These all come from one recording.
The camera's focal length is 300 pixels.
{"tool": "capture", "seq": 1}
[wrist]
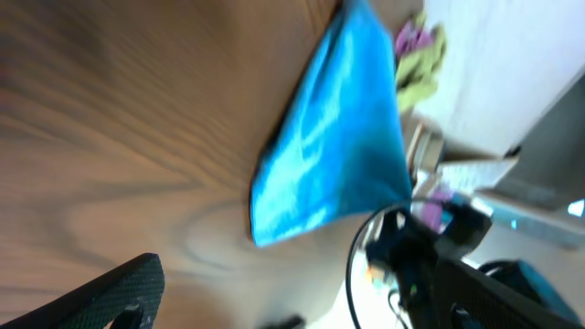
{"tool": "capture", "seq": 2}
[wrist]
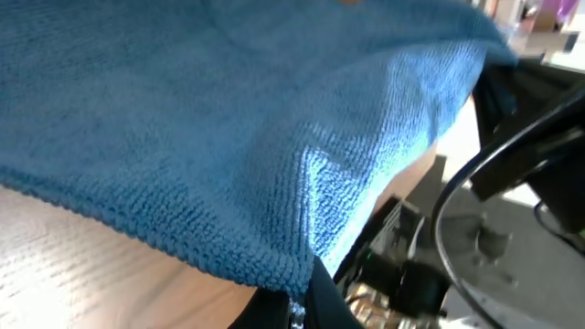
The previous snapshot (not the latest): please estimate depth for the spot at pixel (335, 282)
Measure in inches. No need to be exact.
33 in

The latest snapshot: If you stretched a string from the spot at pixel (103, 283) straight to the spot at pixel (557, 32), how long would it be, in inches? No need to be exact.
73 in

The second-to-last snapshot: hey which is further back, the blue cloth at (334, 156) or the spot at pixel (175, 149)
The blue cloth at (334, 156)

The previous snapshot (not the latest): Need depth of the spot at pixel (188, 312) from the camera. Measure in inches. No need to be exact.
11 in

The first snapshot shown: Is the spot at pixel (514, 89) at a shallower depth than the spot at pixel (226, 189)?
No

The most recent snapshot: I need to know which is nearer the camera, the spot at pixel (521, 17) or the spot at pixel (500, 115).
The spot at pixel (500, 115)

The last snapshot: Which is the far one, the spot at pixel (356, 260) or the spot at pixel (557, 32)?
The spot at pixel (557, 32)

